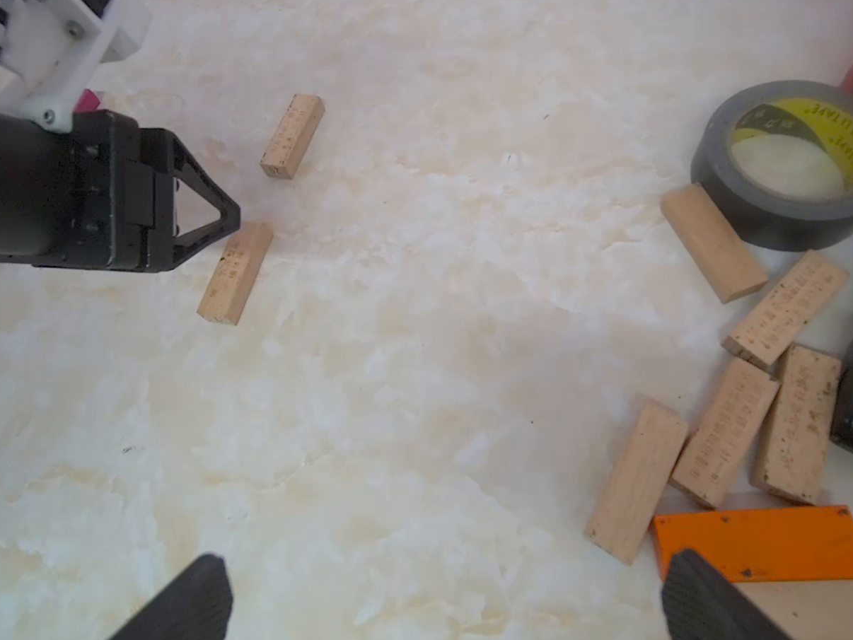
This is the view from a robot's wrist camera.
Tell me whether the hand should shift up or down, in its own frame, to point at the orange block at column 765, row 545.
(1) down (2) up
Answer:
1
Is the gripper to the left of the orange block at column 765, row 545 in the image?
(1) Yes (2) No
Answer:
1
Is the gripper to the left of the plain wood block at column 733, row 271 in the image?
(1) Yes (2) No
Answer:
1
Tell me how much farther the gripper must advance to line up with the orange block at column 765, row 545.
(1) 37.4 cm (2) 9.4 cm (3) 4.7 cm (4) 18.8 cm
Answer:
2
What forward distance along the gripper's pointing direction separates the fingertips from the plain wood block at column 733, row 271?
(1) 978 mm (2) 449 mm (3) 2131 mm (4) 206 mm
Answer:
4
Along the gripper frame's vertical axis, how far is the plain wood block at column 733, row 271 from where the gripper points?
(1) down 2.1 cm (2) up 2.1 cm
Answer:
1
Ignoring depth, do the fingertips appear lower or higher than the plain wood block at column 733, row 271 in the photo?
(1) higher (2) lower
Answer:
2
